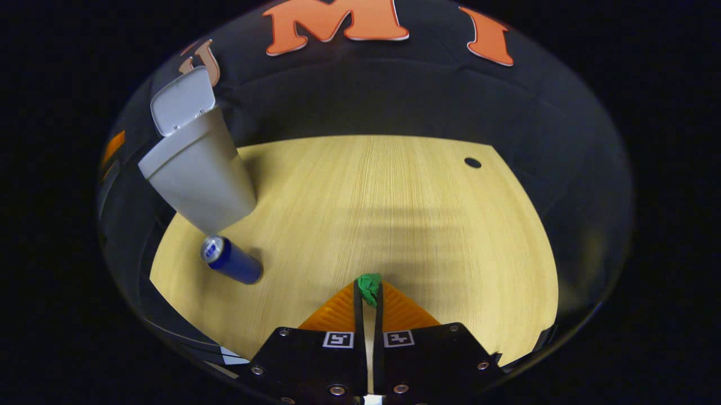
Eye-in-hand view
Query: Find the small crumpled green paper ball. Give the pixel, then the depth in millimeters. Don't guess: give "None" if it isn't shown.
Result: (x=368, y=286), 131 millimetres
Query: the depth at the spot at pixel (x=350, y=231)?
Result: ~260 millimetres
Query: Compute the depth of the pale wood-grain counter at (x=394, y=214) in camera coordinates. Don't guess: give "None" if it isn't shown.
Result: ~273 millimetres
